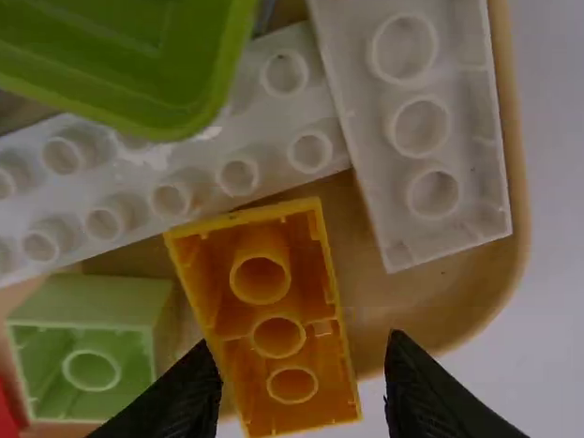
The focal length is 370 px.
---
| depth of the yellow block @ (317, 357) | 0.09 m. |
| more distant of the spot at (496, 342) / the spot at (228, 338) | The spot at (496, 342). |
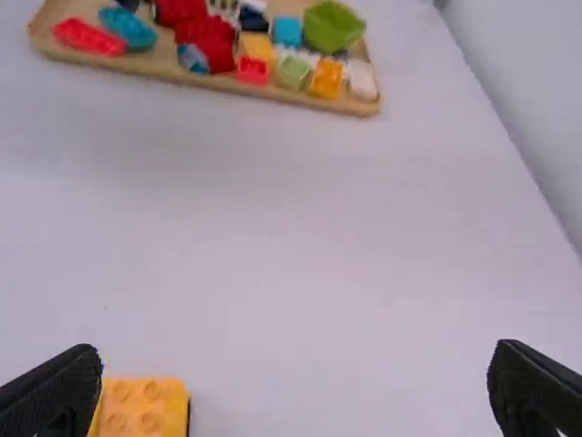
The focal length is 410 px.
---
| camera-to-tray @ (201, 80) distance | 0.42 m. |
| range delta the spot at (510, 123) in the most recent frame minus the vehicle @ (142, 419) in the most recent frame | 0.36 m. |
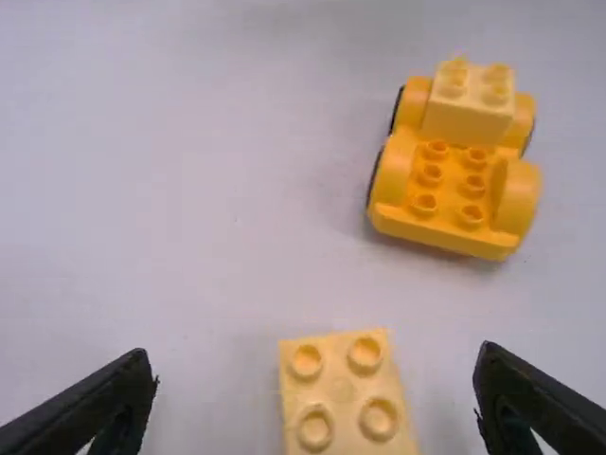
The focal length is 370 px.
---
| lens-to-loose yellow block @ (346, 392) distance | 0.10 m. |
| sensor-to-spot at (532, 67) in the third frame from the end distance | 0.09 m. |
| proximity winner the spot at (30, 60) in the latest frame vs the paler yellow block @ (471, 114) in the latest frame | The paler yellow block @ (471, 114) in the latest frame. |
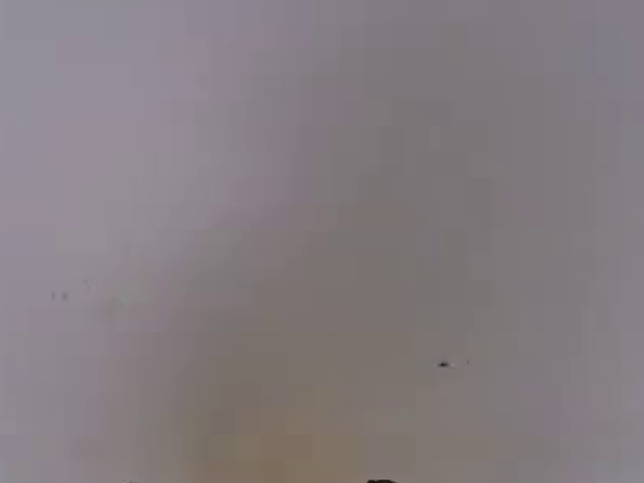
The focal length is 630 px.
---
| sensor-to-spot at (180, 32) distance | 0.10 m. |
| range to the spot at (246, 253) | 0.11 m. |
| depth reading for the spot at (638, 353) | 0.11 m. |
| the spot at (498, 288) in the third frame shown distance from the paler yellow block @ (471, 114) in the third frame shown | 0.07 m. |
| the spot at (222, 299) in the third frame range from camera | 0.14 m. |
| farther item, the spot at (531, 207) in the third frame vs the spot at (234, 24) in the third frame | The spot at (234, 24) in the third frame. |
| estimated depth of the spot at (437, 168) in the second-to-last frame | 0.14 m. |
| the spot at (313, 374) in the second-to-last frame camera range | 0.10 m. |
